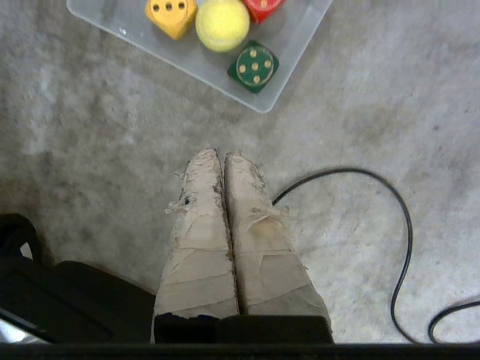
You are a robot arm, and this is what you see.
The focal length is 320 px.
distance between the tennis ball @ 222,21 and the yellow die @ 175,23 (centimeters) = 5.5
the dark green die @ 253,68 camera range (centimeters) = 38.5
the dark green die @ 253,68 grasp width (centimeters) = 4.7
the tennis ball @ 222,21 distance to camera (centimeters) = 37.0
